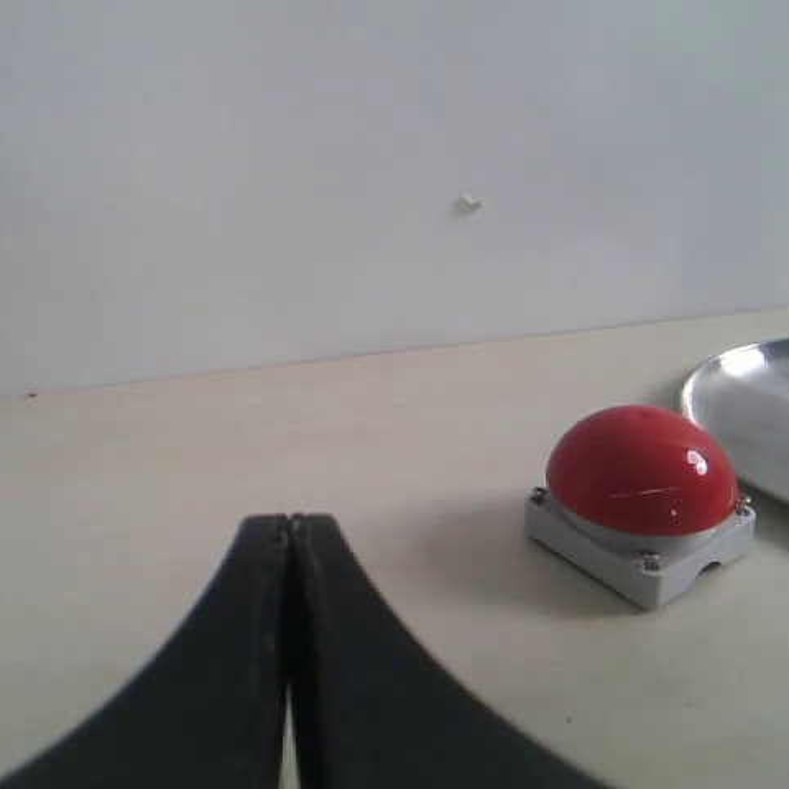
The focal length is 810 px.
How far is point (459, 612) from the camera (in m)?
0.414
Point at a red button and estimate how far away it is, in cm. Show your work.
Position in the image: (636, 469)
Edges: (642, 406), (642, 535)
Size in the image = 535 − 406 = 129 px
Actual size ≈ 6.8 cm
Distance from the camera = focal length × actual size / size in the image = 810 × 6.8 / 129 = 42.7 cm
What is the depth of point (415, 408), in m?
0.617
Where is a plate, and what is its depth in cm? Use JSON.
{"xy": [750, 395], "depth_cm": 57.5}
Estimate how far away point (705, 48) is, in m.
0.596
